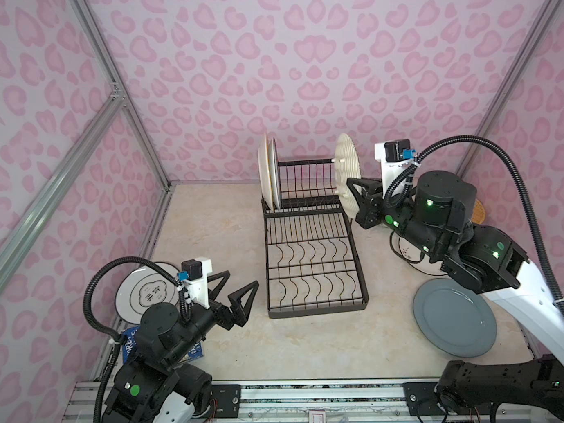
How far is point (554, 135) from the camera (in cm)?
81.5
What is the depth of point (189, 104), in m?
1.009
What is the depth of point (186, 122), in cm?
105.8
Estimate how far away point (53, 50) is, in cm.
71.5
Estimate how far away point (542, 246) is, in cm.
41.5
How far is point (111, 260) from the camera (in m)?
0.466
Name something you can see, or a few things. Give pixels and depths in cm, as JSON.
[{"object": "white plate orange sunburst", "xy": [277, 189], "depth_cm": 92.4}, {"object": "star plate yellow rim", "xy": [264, 156], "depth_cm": 72.5}]
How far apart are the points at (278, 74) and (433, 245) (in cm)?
73.3
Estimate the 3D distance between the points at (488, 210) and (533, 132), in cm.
30.4
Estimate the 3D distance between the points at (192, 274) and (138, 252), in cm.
64.7
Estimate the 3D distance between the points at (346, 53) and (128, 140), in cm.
75.3
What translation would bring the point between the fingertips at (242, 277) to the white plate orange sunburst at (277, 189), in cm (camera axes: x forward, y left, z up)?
26.0, -5.9, 20.6
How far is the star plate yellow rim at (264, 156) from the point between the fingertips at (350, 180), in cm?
23.9
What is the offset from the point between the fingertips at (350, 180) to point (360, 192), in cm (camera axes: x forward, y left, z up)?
-1.3, -1.7, -2.3
